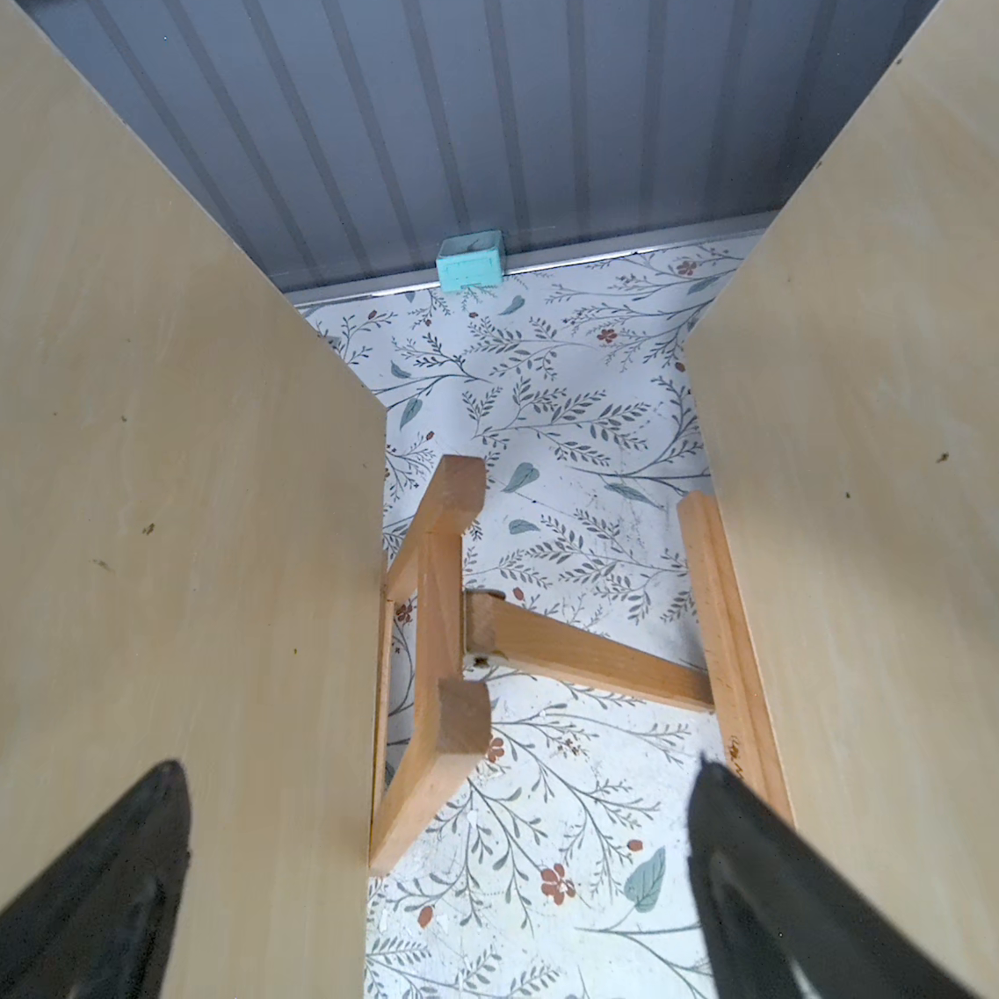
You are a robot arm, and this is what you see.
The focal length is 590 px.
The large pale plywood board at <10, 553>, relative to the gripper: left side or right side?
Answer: left
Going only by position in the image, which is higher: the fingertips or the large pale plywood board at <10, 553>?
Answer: the large pale plywood board at <10, 553>
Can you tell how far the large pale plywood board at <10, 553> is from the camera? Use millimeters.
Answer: ~158 mm
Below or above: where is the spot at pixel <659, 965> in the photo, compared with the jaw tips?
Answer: below
